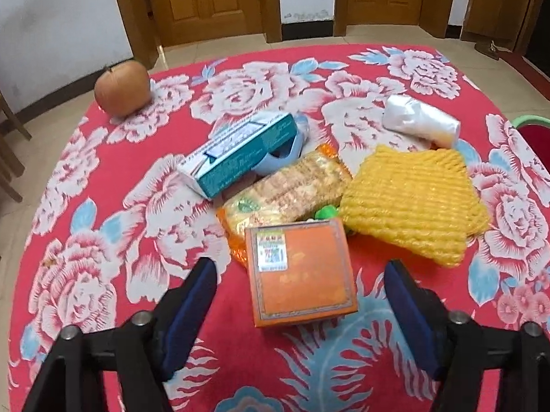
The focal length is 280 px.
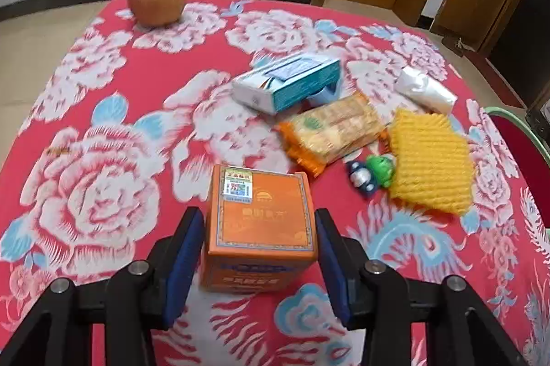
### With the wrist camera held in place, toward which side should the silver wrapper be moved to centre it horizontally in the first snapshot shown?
left

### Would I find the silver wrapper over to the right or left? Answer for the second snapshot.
right

